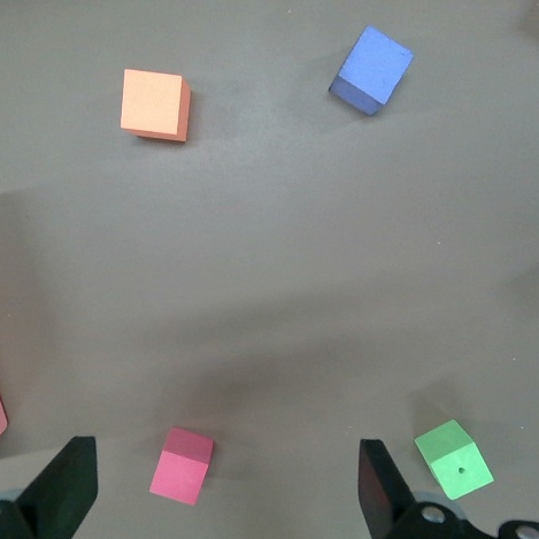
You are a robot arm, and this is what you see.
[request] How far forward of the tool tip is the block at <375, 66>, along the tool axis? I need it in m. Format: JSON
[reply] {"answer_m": 0.320}
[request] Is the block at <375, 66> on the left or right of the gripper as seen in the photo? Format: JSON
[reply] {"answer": "right"}
